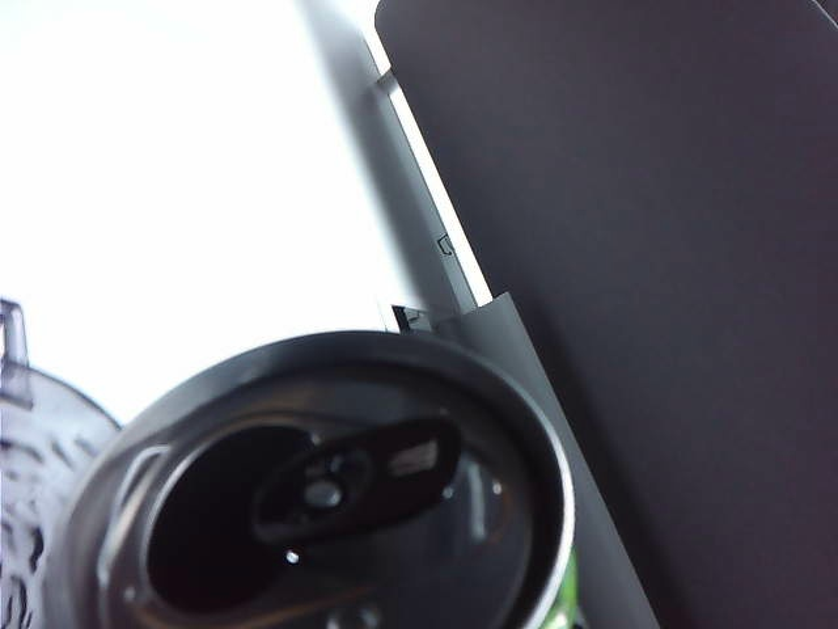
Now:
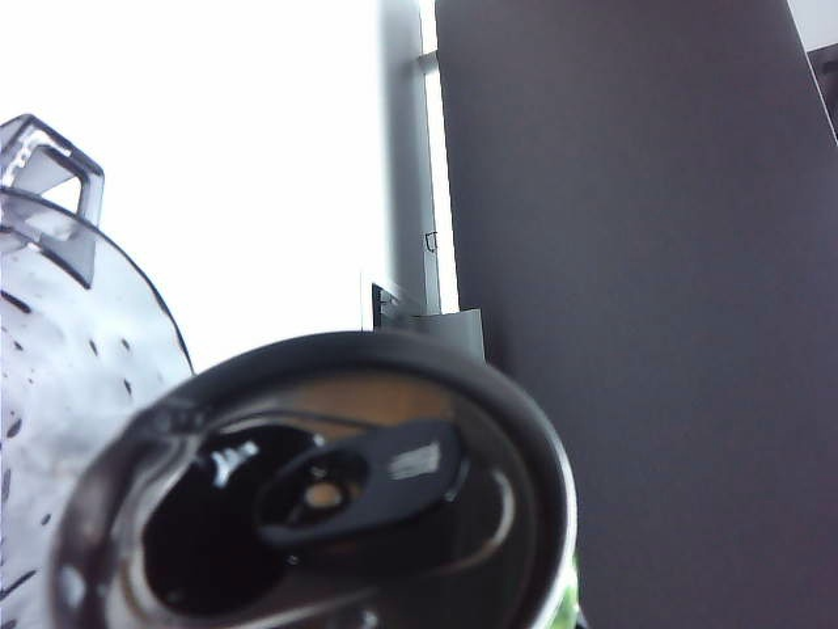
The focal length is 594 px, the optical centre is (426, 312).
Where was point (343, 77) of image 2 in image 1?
[304, 131]
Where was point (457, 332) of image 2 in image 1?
[494, 323]
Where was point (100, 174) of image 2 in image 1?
[25, 310]
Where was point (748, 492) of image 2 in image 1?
out of view
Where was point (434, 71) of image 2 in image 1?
[395, 89]
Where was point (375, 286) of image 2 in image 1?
[395, 307]
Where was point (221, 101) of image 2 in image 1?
[187, 198]
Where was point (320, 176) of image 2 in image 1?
[306, 227]
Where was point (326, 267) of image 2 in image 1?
[339, 307]
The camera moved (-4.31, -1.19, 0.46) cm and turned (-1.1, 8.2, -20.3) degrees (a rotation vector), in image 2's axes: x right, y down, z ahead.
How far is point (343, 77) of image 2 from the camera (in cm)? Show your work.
Match in image 1: (304, 131)
Lens distortion: small
Without the rotation = (304, 131) rotated by (1.1, -8.2, 20.3) degrees = (290, 65)
Shift in x = 290 - 343 = -53 px
Pixels from centre = 290 - 426 = -136 px
Depth = (focal length * move right - pixels from centre * move ahead) / shift = (594 * (-4.31) - (-136) * 0.46) / (-53) = (-2560.14 - (-62.56)) / (-53) = -2497.58 / (-53) = 47.1 cm
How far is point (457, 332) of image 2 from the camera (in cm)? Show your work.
Match in image 1: (494, 323)
Lens distortion: small
Without the rotation = (494, 323) rotated by (1.1, -8.2, 20.3) degrees = (404, 320)
Shift in x = 404 - 457 = -53 px
Pixels from centre = 404 - 426 = -22 px
Depth = (focal length * move right - pixels from centre * move ahead) / shift = (594 * (-4.31) - (-22) * 0.46) / (-53) = (-2560.14 - (-10.12)) / (-53) = -2550.02 / (-53) = 48.1 cm
